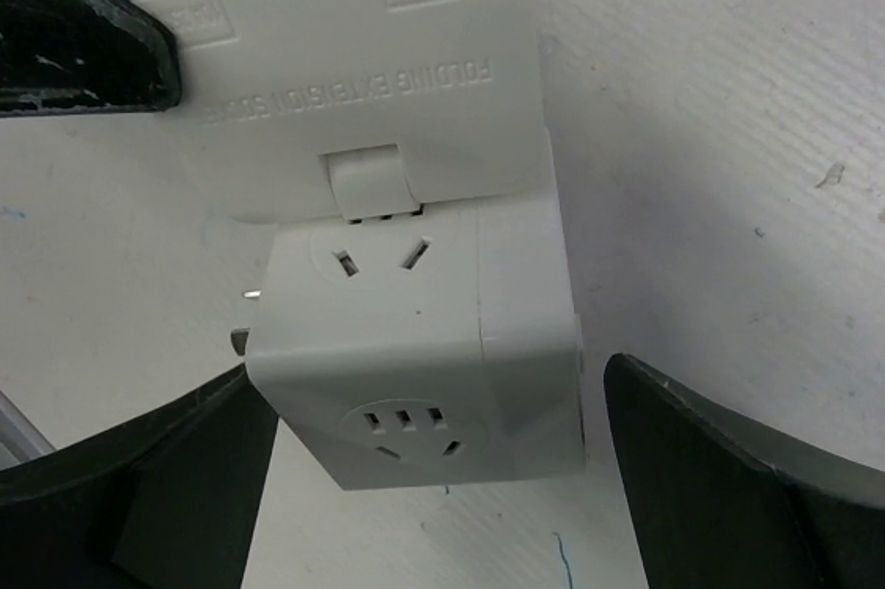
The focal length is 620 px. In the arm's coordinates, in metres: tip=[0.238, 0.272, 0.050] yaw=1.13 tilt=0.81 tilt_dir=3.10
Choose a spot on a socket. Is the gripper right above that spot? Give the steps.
Socket: pixel (420, 341)
Where the gripper would land: (442, 369)
Gap right in the picture ≈ 0.014 m (measured in the arm's xy plane; from this camera angle, the point appears left of the landing spot)
Gap up in the picture ≈ 0.017 m
Picture right, in the arm's axes = (cos(yaw), sin(yaw)) = (cos(1.13), sin(1.13)) = (0.427, 0.904)
Picture up, in the arm's axes = (-sin(yaw), cos(yaw)) = (-0.904, 0.427)
Move = gap right * picture right + gap up * picture up = 0.014 * (0.427, 0.904) + 0.017 * (-0.904, 0.427) = (-0.009, 0.020) m
New position = tip + move = (0.238, 0.272) + (-0.009, 0.020) = (0.229, 0.292) m
Length of the move = sqrt((-0.009)^2 + 0.020^2) = 0.022 m
Lined up (within 0.02 m)? 0.022 >= 0.02, so no
